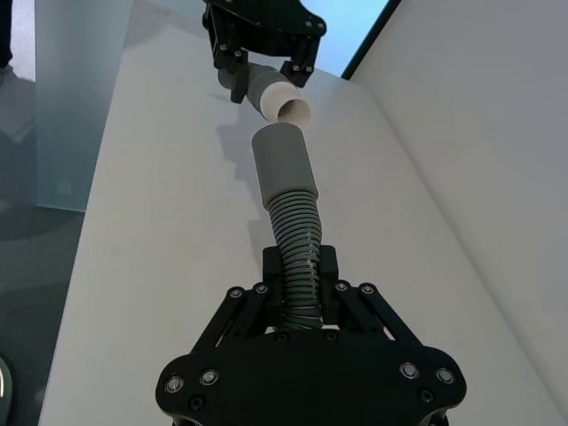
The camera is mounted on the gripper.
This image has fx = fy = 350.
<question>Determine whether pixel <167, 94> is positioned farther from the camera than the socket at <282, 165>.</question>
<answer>yes</answer>
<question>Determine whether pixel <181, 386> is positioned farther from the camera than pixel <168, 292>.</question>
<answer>no</answer>
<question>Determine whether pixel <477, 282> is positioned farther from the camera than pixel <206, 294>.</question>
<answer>yes</answer>
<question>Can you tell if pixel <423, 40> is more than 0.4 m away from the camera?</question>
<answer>yes</answer>
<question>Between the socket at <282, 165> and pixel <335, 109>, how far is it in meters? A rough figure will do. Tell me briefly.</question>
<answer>Just about 0.50 m.</answer>
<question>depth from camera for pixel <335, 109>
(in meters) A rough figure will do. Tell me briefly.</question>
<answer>Maybe 0.64 m.</answer>
